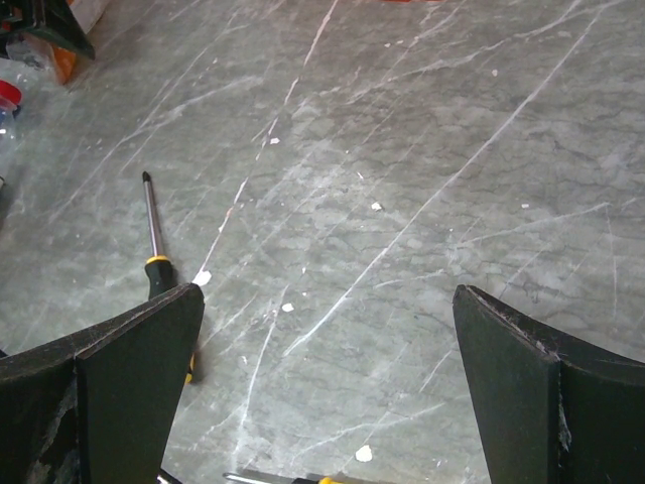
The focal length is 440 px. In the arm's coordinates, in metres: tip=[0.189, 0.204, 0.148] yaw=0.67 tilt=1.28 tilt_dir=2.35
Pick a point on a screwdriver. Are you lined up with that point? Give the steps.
Screwdriver: at (159, 271)
Going straight down, the gripper lands at: (414, 351)
Error right in the picture ≈ -0.188 m
Error up in the picture ≈ 0.066 m
Picture right, in the arm's axes = (cos(yaw), sin(yaw)) = (cos(0.67), sin(0.67)) = (0.784, 0.621)
Picture up, in the arm's axes = (-sin(yaw), cos(yaw)) = (-0.621, 0.784)
Move = error right * picture right + error up * picture up = -0.188 * (0.784, 0.621) + 0.066 * (-0.621, 0.784) = (-0.188, -0.065) m
Target = tip + move = (0.189, 0.204) + (-0.188, -0.065) = (0.001, 0.139) m
Distance to move = sqrt((-0.188)^2 + (-0.065)^2) = 0.199 m
Lined up (within 0.02 m)? 0.199 >= 0.02, so no
